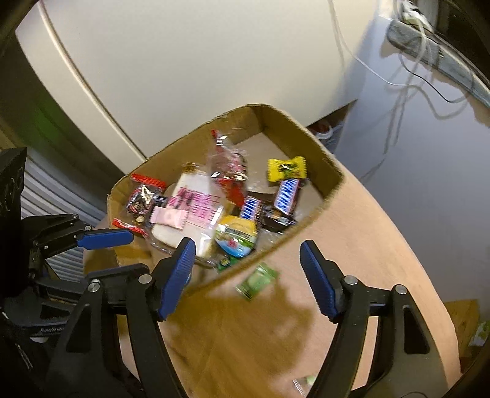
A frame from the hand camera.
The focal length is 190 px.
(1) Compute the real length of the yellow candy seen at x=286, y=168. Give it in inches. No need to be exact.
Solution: 2 inches
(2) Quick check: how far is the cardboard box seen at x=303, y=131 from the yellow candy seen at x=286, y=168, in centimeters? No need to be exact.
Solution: 5 centimeters
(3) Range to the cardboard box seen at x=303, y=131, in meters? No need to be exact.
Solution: 0.21 meters
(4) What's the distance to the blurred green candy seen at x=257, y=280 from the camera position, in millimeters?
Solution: 199 millimeters
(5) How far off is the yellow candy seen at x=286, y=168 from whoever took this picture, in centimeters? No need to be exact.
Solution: 23 centimeters
